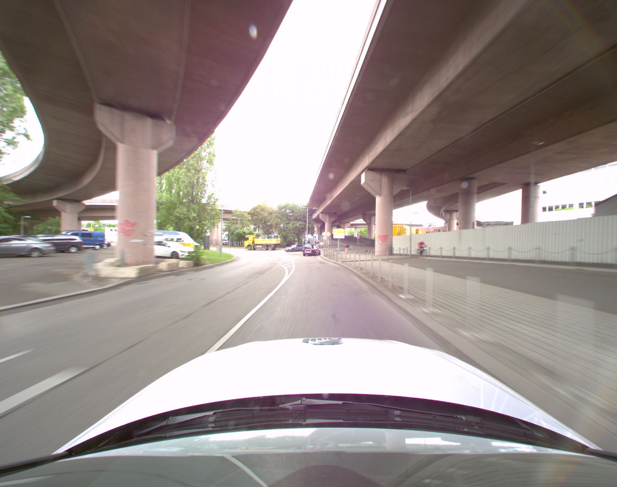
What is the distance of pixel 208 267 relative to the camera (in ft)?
59.7

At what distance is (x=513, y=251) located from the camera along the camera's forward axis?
17169mm

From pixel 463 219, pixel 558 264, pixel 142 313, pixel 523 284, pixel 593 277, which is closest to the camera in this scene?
pixel 142 313

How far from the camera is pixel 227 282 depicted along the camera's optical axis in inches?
416

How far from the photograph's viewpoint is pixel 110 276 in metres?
10.7

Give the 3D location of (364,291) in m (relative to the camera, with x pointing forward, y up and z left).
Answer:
(8.24, -1.61, -1.92)

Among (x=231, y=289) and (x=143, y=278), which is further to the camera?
(x=143, y=278)

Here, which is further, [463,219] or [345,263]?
[463,219]

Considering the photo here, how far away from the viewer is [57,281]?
960 cm

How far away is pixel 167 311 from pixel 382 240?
24.8m

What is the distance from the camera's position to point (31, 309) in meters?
6.46

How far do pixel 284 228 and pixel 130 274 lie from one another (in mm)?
53548

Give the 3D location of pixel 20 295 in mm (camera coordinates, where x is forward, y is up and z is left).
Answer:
(7531, -1516, 8436)

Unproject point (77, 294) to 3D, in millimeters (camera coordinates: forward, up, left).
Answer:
(8128, -1613, 7386)

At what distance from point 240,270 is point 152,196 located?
736 centimetres

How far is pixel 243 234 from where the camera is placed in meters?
69.3

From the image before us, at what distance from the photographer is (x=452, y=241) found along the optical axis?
76.6 feet

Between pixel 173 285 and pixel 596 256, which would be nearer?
pixel 173 285

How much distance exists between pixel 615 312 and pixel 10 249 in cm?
2828

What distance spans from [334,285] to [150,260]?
12.7 metres

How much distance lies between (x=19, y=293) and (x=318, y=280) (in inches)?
381

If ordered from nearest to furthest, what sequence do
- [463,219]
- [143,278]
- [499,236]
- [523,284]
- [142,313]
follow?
[142,313], [523,284], [143,278], [499,236], [463,219]

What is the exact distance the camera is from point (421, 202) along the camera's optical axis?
5080 centimetres
